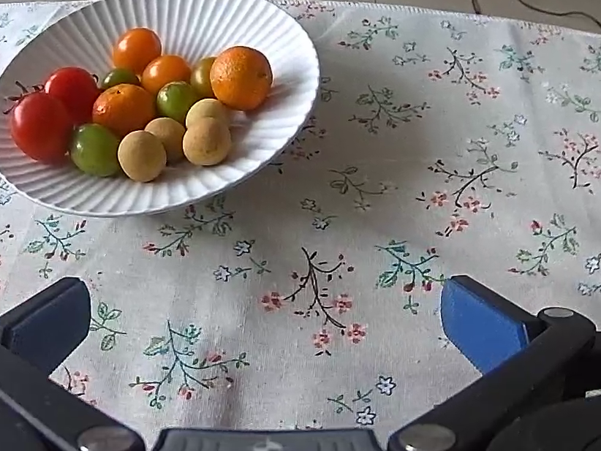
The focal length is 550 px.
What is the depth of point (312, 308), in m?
0.261
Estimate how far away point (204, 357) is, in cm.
24.3
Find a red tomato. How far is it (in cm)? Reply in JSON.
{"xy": [72, 85], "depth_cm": 31.0}
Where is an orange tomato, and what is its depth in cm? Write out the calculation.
Pixel: (137, 45)
Endpoints: (117, 66), (155, 32)
Span in the image = sqrt((155 - 117)^2 + (66 - 32)^2) = 51 px
True span: about 3.4 cm
Distance = focal length * true span / span in the image = 550 * 3.4 / 51 = 36.7 cm
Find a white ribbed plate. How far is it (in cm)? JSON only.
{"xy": [198, 22], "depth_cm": 37.6}
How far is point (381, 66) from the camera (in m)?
0.383
